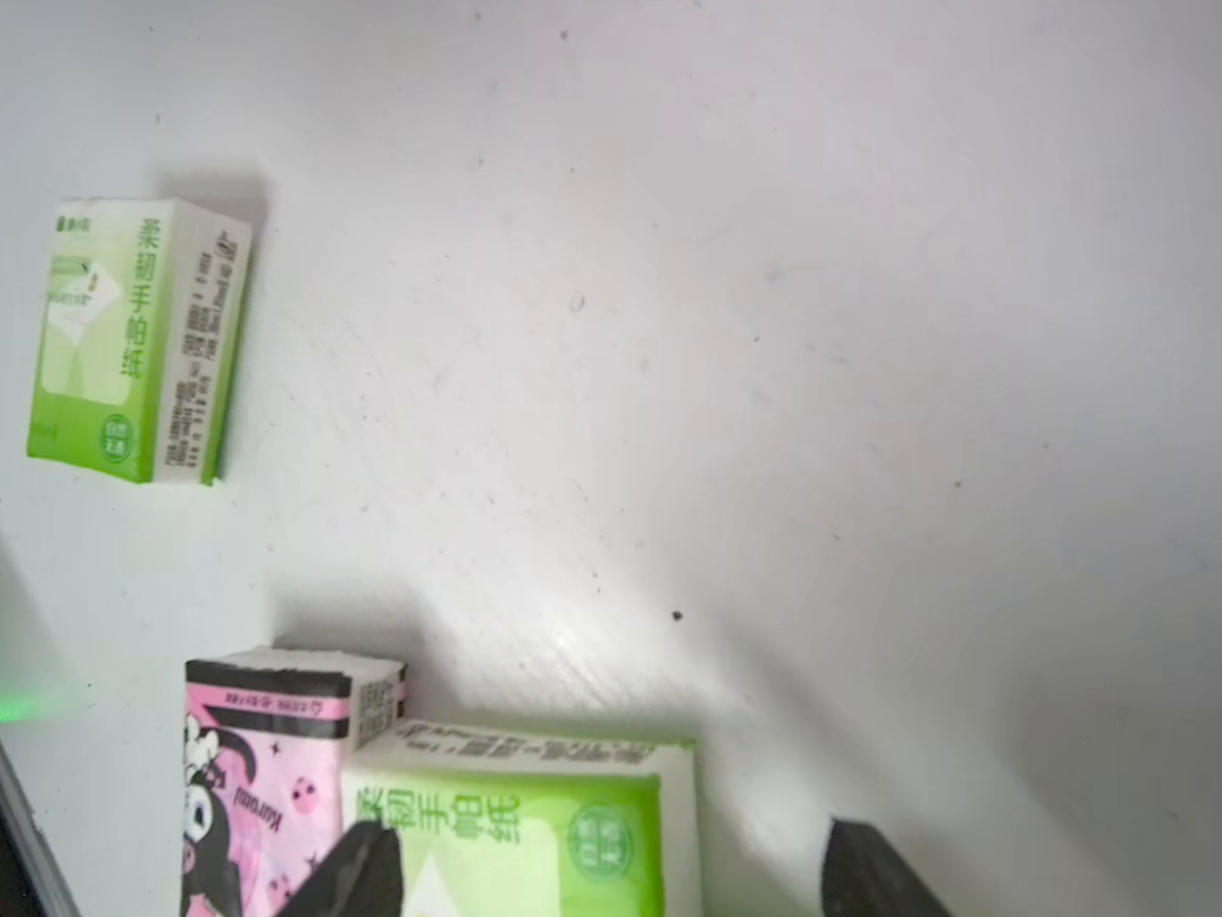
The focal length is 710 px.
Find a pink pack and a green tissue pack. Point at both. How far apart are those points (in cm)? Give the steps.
Pink pack: at (280, 710), depth ≈ 15.5 cm
Green tissue pack: at (147, 269), depth ≈ 18.3 cm
Gap across the image ≈ 10.8 cm
Depth gap = 18.3 - 15.5 = 2.8 cm
Straight-line distance = sqrt(gap across the image^2 + depth gap^2) = sqrt(10.8^2 + 2.8^2) = 11.2 cm
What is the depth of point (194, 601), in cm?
20.8
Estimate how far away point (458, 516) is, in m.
0.170
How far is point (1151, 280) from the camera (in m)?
0.117
